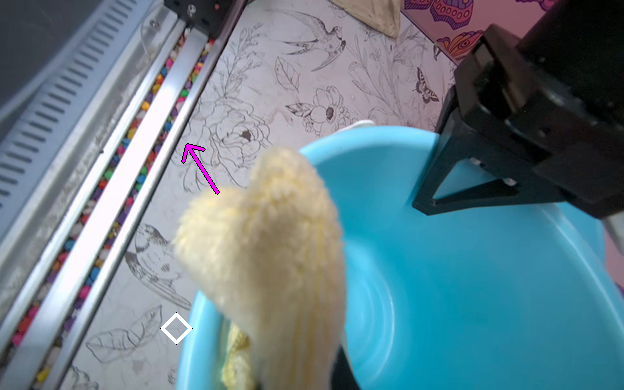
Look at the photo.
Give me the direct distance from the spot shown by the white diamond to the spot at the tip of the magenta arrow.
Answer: approx. 8.1 inches
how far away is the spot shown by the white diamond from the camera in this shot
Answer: approx. 10.0 inches
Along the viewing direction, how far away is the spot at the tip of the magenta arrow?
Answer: approx. 11.2 inches
